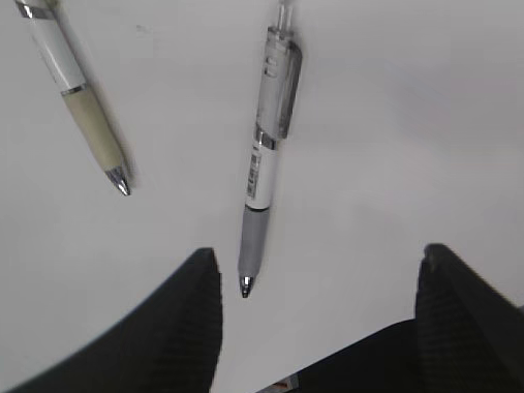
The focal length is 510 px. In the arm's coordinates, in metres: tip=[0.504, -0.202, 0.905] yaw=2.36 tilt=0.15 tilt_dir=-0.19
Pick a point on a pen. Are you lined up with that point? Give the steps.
Pen: at (282, 60)
Where the gripper would land: (343, 85)
Offset right in the picture ≈ -0.025 m
Offset up in the picture ≈ 0.013 m
Picture right, in the arm's axes = (cos(yaw), sin(yaw)) = (cos(2.36), sin(2.36)) = (-0.710, 0.704)
Picture up, in the arm's axes = (-sin(yaw), cos(yaw)) = (-0.704, -0.710)
Move = offset right · picture right + offset up · picture up = -0.025 · (-0.710, 0.704) + 0.013 · (-0.704, -0.710) = (0.009, -0.027) m
New position = tip + move = (0.504, -0.202) + (0.009, -0.027) = (0.513, -0.229) m
Distance to move = √(0.009² + (-0.027)²) = 0.028 m
Lined up (within 0.02 m)? 0.028 ≥ 0.02, so no
